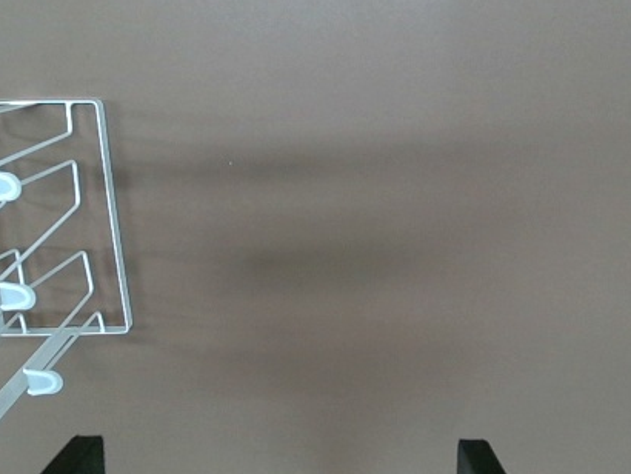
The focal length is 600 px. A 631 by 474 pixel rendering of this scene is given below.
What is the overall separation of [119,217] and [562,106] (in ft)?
1.419

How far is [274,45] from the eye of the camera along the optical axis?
52.7cm

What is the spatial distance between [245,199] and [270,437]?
275 mm

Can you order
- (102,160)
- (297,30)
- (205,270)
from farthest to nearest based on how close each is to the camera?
(205,270) > (102,160) > (297,30)

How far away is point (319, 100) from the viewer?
1.781 ft

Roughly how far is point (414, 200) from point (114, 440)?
425 mm

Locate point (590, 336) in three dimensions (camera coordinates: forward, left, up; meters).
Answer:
(0.620, -0.287, -0.103)

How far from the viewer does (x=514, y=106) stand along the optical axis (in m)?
0.542

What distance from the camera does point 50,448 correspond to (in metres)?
0.676

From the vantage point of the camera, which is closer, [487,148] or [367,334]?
[487,148]

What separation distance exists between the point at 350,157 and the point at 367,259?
10.4cm

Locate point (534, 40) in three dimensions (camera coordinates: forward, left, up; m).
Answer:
(0.522, -0.195, 0.175)

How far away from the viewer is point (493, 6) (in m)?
0.513

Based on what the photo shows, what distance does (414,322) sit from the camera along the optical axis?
617 mm

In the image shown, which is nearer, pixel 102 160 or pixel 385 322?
pixel 102 160

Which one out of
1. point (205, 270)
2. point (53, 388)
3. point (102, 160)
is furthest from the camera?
point (205, 270)

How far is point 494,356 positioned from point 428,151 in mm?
233

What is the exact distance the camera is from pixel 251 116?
548 millimetres

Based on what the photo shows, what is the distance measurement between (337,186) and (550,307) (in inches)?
9.94

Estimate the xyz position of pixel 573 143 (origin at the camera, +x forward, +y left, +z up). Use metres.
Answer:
(0.553, -0.242, 0.087)

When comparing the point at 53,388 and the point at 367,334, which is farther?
the point at 367,334

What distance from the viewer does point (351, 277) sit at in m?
0.602

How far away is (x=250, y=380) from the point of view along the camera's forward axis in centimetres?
64.3
